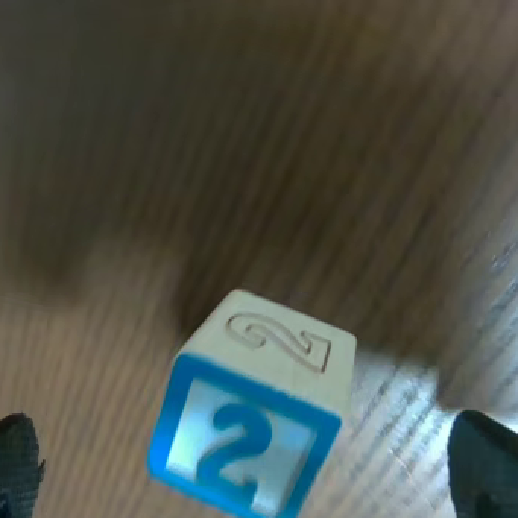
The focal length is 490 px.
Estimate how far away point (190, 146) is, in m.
0.102
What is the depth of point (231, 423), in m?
0.082
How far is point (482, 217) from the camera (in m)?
0.089
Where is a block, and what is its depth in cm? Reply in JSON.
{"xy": [257, 400], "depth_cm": 7.9}
